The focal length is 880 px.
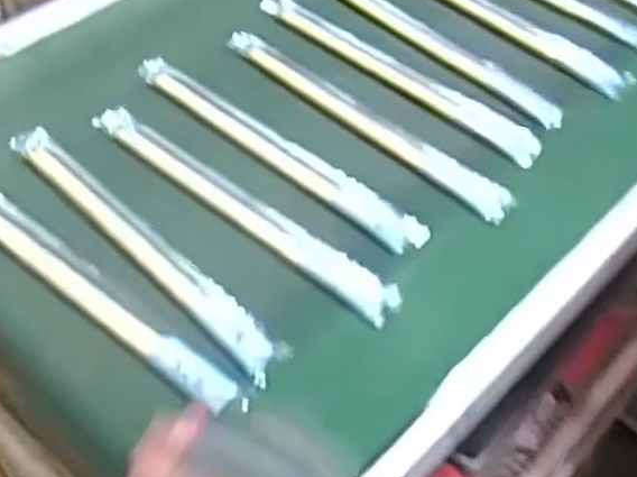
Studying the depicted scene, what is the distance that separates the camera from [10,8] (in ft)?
2.075

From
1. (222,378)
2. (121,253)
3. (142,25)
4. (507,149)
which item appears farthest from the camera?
(142,25)

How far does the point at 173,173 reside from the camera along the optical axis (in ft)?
1.748

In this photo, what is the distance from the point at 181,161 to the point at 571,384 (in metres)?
0.335

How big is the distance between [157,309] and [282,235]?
83 mm

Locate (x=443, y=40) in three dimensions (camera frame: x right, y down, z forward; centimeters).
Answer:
(9.1, -14.4, 63.6)

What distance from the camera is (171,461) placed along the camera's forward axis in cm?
32.6

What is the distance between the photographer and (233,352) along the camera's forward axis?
45.6 cm

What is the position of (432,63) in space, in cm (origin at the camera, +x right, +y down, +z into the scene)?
(8.0, -12.4, 61.6)

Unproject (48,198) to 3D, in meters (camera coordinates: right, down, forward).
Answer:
(-0.159, -0.024, 0.520)

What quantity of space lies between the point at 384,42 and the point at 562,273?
0.224 metres

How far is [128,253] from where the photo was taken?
497mm

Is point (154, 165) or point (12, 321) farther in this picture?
point (154, 165)

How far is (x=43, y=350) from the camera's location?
1.560 ft

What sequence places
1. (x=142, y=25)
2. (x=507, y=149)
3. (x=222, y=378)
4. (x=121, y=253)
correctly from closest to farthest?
1. (x=222, y=378)
2. (x=121, y=253)
3. (x=507, y=149)
4. (x=142, y=25)

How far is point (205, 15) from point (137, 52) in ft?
0.203

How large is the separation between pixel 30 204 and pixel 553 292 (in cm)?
30.5

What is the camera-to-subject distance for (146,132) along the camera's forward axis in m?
0.554

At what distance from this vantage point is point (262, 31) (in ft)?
2.038

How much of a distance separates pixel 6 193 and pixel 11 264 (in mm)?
50

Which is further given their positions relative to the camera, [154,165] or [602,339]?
[602,339]

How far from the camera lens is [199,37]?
61.4cm

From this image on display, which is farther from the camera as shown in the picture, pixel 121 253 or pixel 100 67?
pixel 100 67
